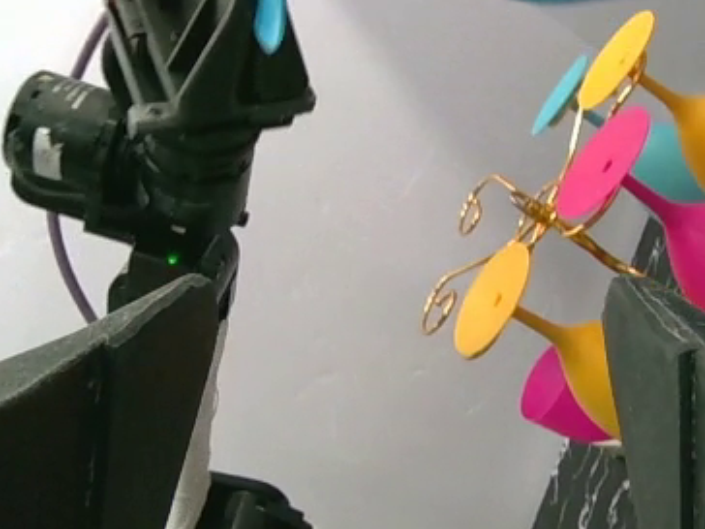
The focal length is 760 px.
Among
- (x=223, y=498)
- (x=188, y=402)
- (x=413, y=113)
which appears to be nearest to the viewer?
(x=188, y=402)

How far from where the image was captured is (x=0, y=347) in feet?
2.867

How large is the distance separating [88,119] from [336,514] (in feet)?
2.191

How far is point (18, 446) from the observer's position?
0.084m

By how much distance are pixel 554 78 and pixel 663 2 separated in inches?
7.35

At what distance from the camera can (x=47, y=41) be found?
2.979 feet

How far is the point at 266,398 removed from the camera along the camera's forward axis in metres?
0.932

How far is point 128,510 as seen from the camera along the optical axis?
0.370 feet

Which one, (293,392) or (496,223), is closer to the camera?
(293,392)

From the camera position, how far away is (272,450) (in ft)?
3.048

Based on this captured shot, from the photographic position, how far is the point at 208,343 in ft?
0.487

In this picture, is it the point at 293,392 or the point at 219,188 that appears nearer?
the point at 219,188

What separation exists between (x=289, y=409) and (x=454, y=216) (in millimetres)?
322

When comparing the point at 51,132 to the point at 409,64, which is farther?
the point at 409,64

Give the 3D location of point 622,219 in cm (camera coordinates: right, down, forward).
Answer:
(38.9, -6.3, 106.1)

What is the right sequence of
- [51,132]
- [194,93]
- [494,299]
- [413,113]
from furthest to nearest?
[413,113] > [494,299] > [51,132] > [194,93]

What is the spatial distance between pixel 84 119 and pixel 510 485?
772 millimetres

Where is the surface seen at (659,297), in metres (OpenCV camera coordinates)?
(0.050, 0.006, 0.121)

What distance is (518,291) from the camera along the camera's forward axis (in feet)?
1.411

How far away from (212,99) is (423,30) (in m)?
0.775

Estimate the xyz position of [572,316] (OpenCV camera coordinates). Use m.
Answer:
(0.303, 0.072, 1.030)

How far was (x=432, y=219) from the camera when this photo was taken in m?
1.000

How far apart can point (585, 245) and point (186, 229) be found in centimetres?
27.1
